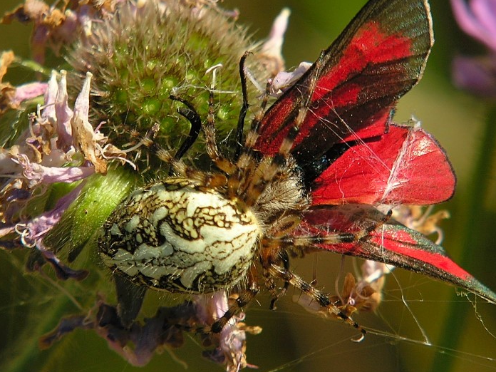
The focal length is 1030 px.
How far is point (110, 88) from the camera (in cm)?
7.6
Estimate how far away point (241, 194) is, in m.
0.07
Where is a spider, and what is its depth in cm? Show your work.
Pixel: (216, 219)
Edges: (117, 283), (299, 168)
Apparent size = sqrt((299 - 117)^2 + (283 - 168)^2) = 215 px
Actual size ≈ 1.4 cm
Distance from the camera = focal length * actual size / apparent size = 1030 * 1.4 / 215 = 6.7 cm
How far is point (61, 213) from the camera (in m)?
0.07
